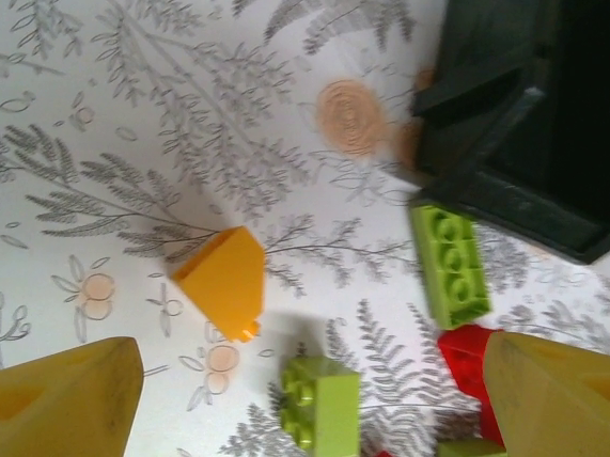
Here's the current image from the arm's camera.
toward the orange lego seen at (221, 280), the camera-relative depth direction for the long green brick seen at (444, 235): closer
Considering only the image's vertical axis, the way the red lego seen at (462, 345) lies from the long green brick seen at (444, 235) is down.
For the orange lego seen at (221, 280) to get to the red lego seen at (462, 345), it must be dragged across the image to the right.
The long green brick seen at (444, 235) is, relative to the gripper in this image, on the right.
